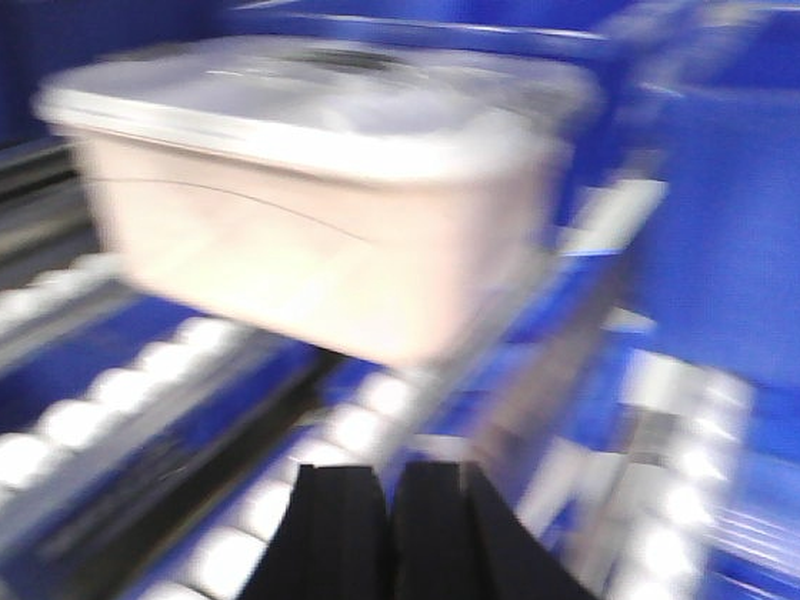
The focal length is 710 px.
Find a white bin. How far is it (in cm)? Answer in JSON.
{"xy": [340, 196], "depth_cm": 34.7}
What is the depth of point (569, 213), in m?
0.530
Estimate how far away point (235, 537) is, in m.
0.332
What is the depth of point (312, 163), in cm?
32.9
